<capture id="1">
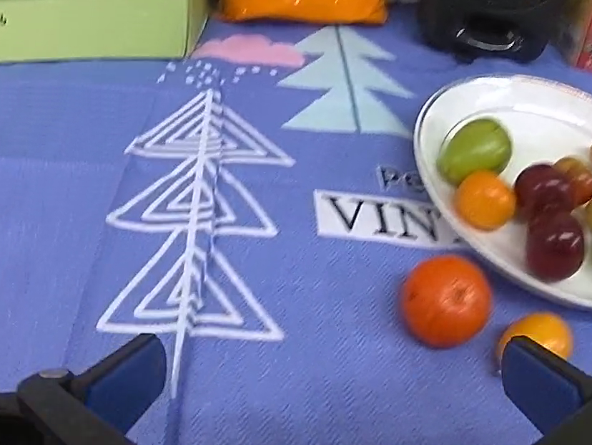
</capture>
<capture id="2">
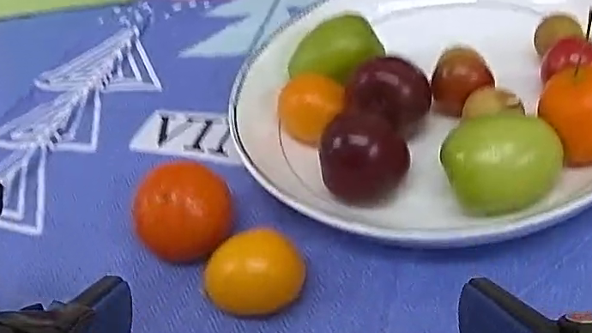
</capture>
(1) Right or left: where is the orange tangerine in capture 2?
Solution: left
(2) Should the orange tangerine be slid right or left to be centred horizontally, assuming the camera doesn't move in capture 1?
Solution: left
